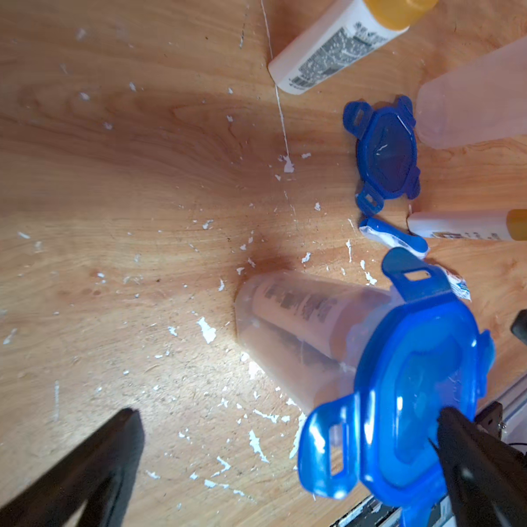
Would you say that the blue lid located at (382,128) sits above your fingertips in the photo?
Yes.
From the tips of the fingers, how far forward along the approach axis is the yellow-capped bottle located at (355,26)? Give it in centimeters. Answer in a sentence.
Moving straight along its axis, the tool tip reaches the level of the yellow-capped bottle located at (355,26) after 14 centimeters.
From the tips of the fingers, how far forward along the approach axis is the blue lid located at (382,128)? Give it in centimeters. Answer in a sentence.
Moving straight along its axis, the tool tip reaches the level of the blue lid located at (382,128) after 25 centimeters.
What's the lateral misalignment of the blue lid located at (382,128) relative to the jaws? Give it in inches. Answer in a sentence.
To line the gripper up with the blue lid located at (382,128), it needs to move 4 inches right.
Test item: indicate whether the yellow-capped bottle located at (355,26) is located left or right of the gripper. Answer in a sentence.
Relative to the end effector, the yellow-capped bottle located at (355,26) falls on the right.
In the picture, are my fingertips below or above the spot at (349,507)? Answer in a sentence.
The fingertips appear above the spot at (349,507) in the picture.
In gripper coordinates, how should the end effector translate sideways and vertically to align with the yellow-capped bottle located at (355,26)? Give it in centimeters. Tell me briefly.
It's 4 centimeters right and 12 centimeters up.
